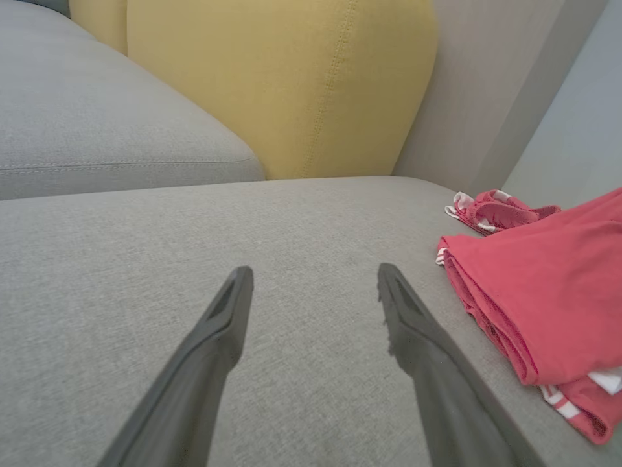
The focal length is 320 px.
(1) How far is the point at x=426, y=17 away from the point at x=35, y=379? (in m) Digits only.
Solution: 0.728
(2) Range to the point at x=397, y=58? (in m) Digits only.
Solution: 0.576
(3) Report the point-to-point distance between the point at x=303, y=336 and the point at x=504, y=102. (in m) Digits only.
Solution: 0.658
